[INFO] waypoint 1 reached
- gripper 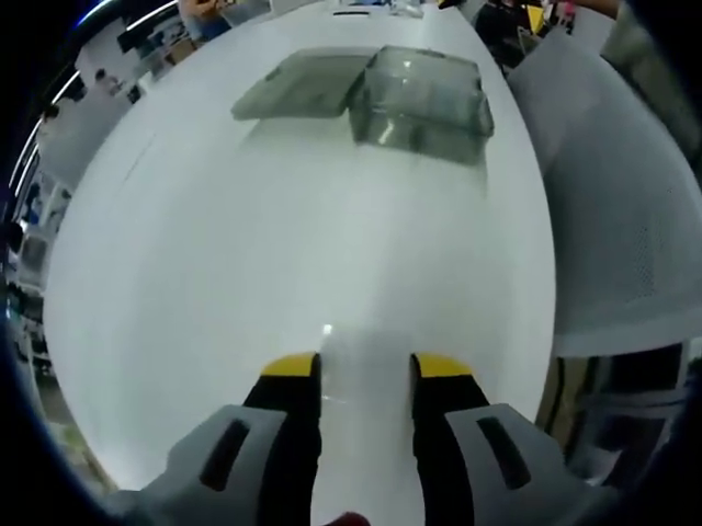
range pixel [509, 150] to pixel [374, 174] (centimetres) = 15.2
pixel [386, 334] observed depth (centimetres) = 13.8
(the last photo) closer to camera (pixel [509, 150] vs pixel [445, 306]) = pixel [445, 306]
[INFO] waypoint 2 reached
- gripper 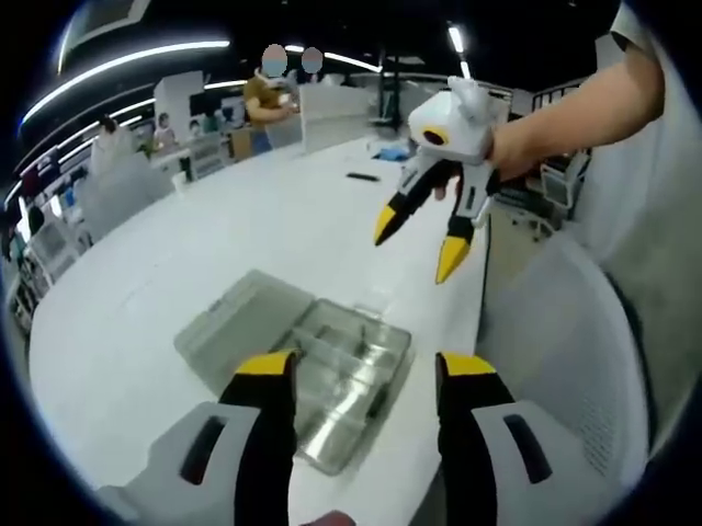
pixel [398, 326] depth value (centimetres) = 29.1
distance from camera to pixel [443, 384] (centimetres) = 7.9
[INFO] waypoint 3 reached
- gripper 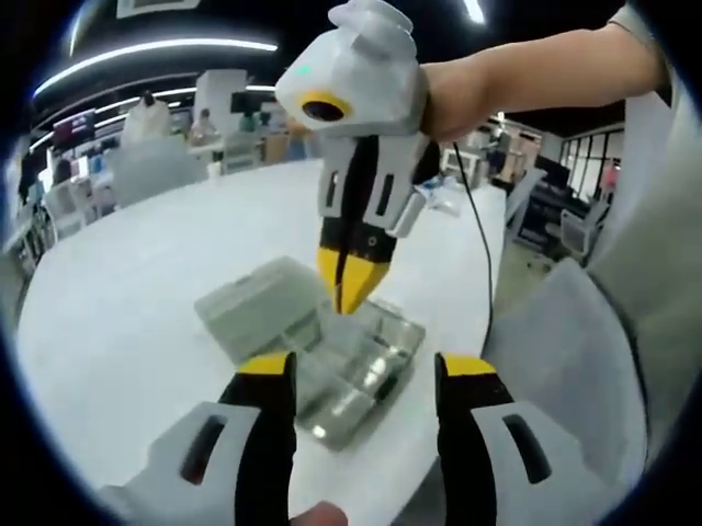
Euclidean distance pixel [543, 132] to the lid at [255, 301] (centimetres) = 595.8
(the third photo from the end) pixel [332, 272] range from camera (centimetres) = 15.3
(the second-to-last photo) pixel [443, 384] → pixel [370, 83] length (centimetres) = 549.0
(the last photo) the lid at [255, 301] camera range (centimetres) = 28.0
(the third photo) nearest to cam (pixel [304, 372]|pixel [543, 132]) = pixel [304, 372]
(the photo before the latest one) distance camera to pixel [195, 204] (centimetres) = 63.2
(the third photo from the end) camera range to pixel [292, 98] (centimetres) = 21.4
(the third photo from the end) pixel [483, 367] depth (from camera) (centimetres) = 12.6
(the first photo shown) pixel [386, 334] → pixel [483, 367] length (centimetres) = 7.1
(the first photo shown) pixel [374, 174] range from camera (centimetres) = 18.0
